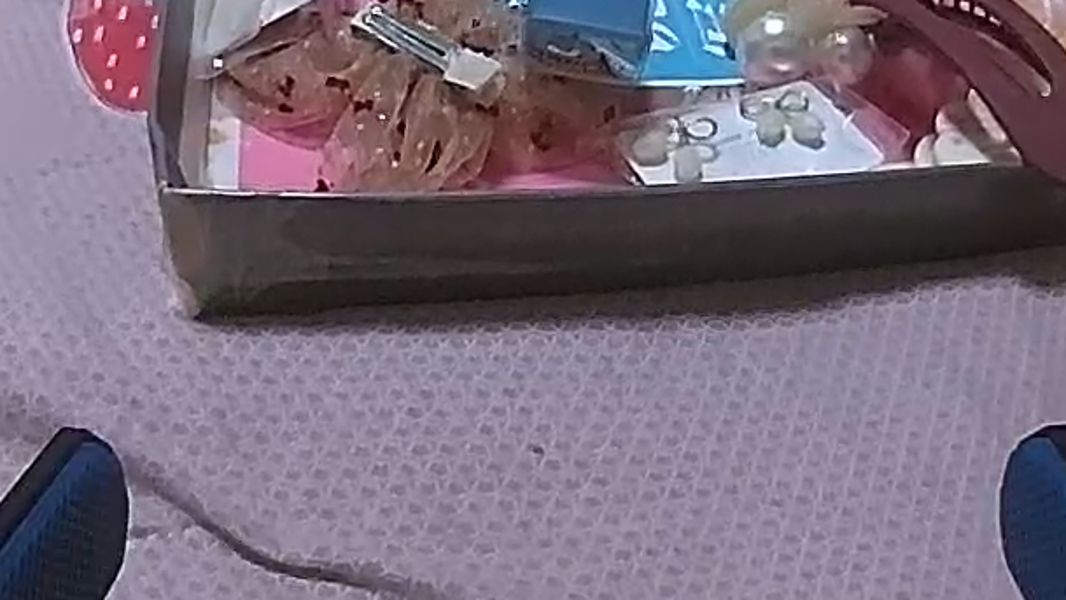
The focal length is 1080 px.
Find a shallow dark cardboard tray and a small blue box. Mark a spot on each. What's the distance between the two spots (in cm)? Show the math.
Shallow dark cardboard tray: at (660, 242), depth ≈ 24.8 cm
Small blue box: at (587, 18), depth ≈ 26.7 cm
Difference in the image plane ≈ 5.6 cm
Depth difference = 26.7 − 24.8 = 1.9 cm
Distance = √(difference in the image plane² + depth difference²) = √(5.6² + 1.9²) = 5.9 cm
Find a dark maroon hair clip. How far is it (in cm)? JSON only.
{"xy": [998, 70], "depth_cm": 27.0}
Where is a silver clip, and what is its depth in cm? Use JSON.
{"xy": [426, 48], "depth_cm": 27.9}
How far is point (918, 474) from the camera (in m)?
0.230
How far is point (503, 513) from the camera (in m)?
0.213
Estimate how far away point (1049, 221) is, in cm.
27.6
